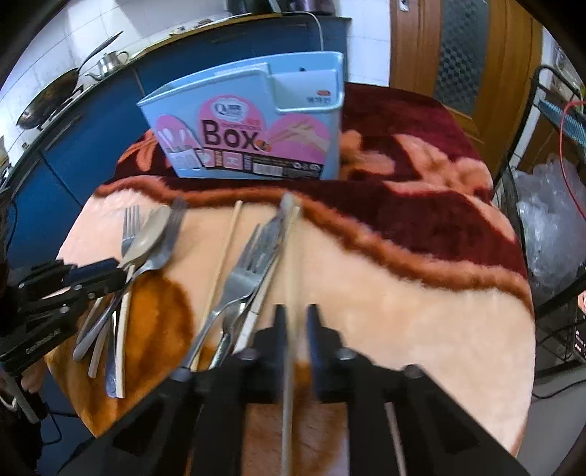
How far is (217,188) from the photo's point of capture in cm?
20.0

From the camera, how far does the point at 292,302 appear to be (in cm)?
13.6

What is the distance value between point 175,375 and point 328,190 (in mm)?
166

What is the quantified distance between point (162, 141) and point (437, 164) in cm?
29.4

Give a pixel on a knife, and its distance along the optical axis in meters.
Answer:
(274, 233), 0.158 meters

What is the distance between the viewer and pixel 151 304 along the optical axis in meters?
0.146

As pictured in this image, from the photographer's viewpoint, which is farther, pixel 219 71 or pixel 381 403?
pixel 219 71

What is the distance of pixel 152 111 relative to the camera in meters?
0.149

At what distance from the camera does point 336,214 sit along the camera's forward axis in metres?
0.166

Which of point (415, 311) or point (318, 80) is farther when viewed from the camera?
point (318, 80)

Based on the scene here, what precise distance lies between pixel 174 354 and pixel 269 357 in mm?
86

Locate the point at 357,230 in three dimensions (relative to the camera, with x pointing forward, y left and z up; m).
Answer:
(0.156, -0.046, 0.017)

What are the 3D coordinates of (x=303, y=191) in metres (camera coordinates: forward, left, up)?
(0.183, -0.009, 0.053)

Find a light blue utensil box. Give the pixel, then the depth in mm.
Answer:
(253, 121), 149 mm

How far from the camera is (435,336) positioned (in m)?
0.111

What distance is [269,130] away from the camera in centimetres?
15.6

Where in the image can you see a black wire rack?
(514, 196)

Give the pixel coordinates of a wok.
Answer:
[48, 98]

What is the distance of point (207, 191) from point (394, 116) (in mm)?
266

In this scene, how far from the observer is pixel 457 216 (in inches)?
5.90

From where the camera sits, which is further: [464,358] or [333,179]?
[333,179]

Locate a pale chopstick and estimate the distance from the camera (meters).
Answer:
(289, 256), 0.152 meters

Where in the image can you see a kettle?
[109, 60]
